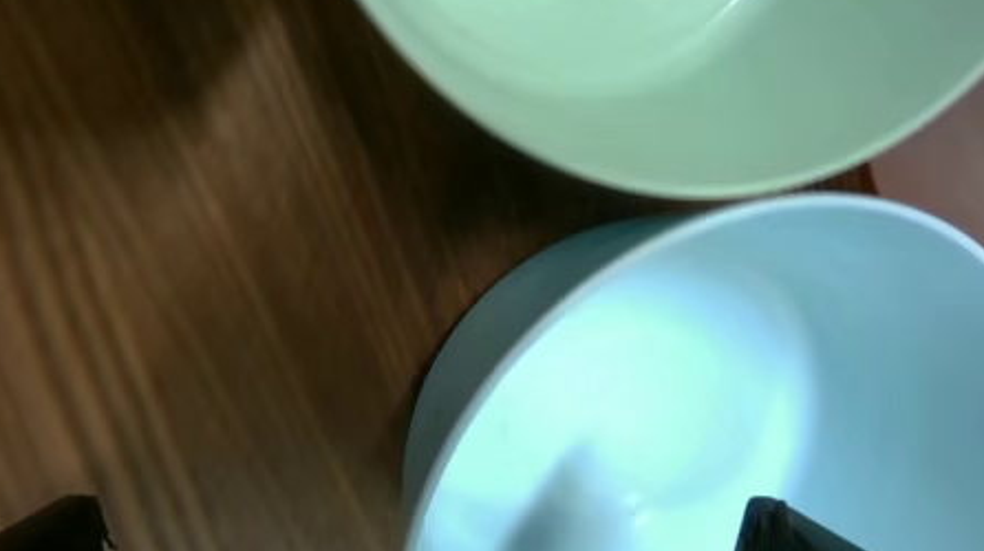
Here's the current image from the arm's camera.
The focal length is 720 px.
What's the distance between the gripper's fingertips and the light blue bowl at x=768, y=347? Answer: 10.0 cm
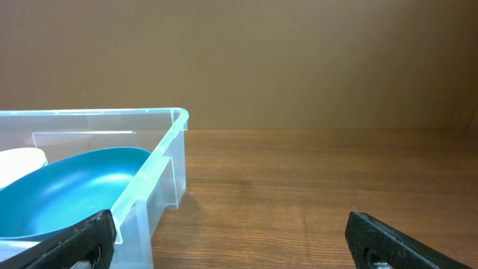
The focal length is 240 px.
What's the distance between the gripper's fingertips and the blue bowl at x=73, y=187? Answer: 38.5 cm
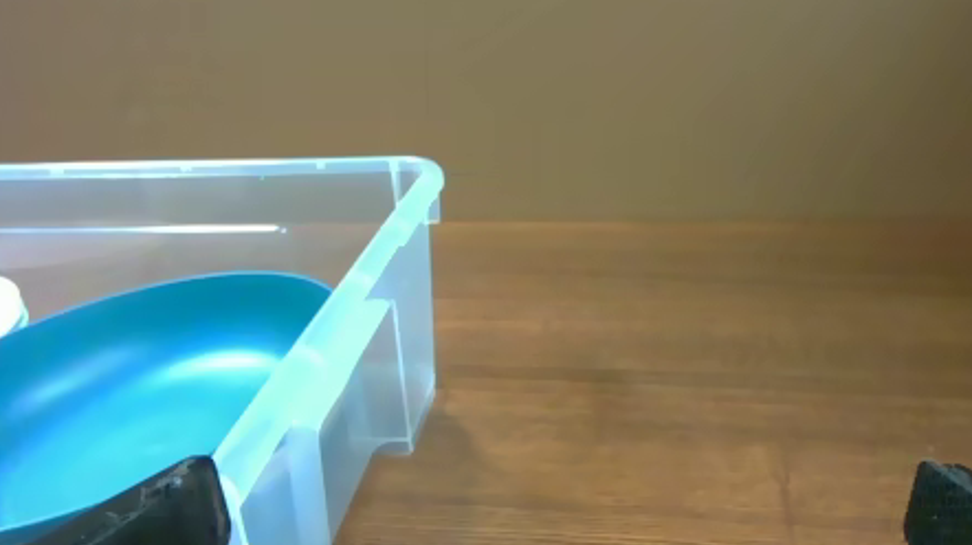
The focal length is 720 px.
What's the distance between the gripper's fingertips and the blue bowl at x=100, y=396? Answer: 38.4 cm
